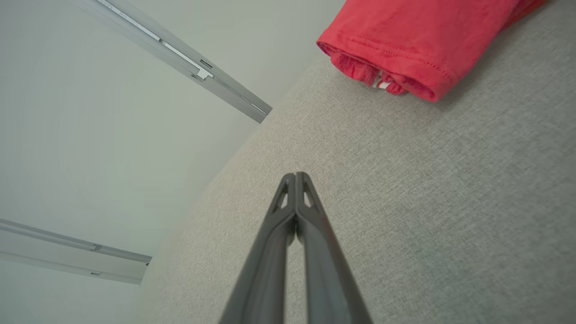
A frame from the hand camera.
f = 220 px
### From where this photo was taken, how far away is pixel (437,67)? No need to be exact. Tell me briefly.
The depth of pixel (437,67) is 6 in.

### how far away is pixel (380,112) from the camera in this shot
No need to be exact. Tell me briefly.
In camera coordinates, pixel (380,112) has a depth of 8 in.

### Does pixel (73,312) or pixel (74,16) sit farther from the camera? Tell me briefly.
For pixel (73,312) versus pixel (74,16), the deeper object is pixel (73,312).

